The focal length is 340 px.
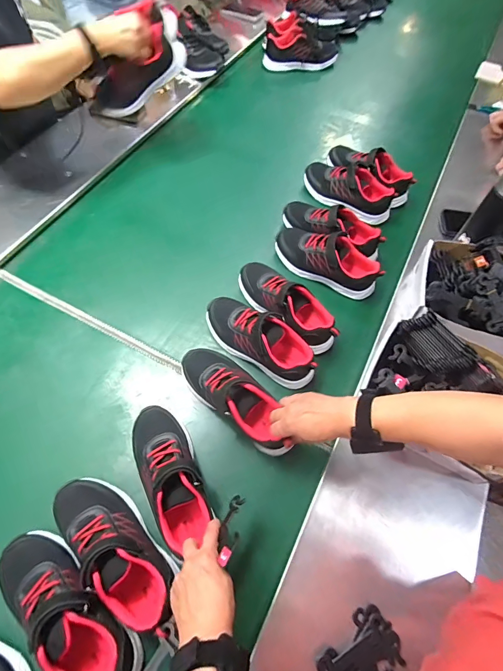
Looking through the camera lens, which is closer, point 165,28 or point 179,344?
point 179,344

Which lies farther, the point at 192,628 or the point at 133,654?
the point at 133,654

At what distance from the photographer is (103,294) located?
0.75m

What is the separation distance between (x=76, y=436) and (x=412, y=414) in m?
0.56

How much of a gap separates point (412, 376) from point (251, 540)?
37.6cm

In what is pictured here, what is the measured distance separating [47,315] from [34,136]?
593mm

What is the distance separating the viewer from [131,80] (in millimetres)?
814

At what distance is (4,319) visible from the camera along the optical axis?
70.5 centimetres

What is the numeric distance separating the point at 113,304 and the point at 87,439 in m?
0.28

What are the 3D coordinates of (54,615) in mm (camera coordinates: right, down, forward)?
(-234, 331, 406)

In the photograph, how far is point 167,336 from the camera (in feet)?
2.27

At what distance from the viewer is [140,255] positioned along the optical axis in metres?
0.82

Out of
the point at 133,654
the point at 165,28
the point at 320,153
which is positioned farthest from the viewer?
the point at 320,153

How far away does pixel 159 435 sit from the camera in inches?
21.55

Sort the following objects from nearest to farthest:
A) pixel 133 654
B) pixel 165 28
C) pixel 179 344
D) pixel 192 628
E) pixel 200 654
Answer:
pixel 200 654 → pixel 192 628 → pixel 133 654 → pixel 179 344 → pixel 165 28

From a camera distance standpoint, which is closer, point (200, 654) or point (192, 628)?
point (200, 654)

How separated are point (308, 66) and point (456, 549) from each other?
1501 mm

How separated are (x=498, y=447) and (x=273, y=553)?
37.7 centimetres

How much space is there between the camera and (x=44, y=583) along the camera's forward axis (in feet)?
1.46

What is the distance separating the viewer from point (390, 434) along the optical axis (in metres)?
0.41

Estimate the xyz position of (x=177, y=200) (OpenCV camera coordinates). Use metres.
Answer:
(-0.197, -0.355, 0.904)

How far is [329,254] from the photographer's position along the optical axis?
2.292 feet

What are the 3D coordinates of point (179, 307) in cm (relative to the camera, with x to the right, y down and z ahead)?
(-15.5, -6.1, 73.5)
